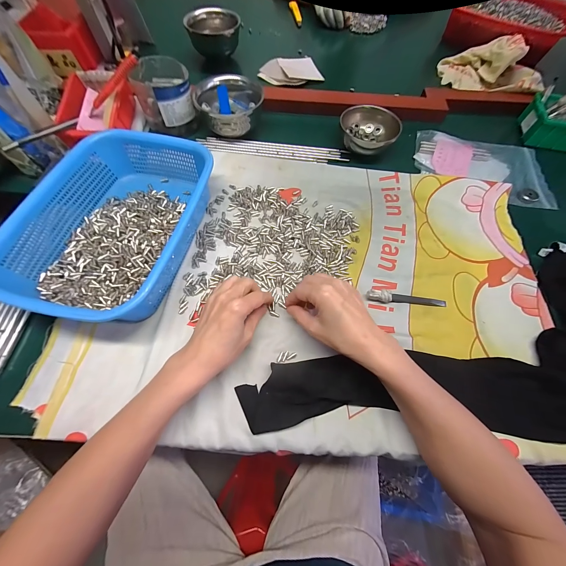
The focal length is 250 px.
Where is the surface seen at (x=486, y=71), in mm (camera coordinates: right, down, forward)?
(460, -478, 556)

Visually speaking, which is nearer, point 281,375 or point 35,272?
point 281,375

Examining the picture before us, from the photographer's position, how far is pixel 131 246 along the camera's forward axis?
0.34 metres

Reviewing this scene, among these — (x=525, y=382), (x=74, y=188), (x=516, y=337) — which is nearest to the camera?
(x=525, y=382)

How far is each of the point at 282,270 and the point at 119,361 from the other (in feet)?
0.77

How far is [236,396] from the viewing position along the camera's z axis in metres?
0.28

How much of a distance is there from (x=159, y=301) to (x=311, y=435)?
24.6 centimetres

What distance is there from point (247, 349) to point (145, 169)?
361 millimetres

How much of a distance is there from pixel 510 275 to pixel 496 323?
3.54 inches

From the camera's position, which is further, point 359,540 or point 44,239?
point 359,540

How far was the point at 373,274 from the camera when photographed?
0.36m

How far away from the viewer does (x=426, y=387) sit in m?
0.23

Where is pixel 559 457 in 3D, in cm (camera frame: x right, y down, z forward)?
(29.1, 18.3, 25.9)

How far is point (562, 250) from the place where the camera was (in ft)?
1.17

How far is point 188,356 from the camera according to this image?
0.811ft

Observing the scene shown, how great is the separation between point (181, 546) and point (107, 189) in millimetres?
576

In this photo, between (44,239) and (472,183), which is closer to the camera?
(44,239)

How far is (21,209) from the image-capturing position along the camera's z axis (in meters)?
0.31

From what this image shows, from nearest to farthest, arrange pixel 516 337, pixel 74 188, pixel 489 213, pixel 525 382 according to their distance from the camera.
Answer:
pixel 525 382
pixel 516 337
pixel 74 188
pixel 489 213

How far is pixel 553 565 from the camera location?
0.18 metres

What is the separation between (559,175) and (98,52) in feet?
3.59

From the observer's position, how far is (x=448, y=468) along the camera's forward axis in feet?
0.73

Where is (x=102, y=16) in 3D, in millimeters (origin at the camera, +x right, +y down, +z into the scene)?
(-365, -541, 499)
